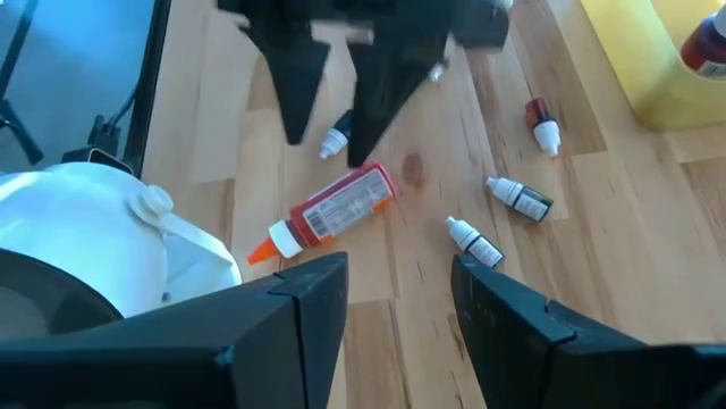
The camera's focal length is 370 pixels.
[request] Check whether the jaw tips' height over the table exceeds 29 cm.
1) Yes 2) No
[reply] 2)
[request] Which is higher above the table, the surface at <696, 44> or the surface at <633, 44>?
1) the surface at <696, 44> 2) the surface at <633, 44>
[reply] 1)
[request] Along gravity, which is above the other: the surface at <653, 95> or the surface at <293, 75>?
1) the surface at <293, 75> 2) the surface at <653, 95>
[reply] 1)
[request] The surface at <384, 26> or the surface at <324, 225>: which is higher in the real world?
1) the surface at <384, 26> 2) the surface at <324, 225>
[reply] 1)
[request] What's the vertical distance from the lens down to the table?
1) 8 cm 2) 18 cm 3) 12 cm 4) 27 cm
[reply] 4)
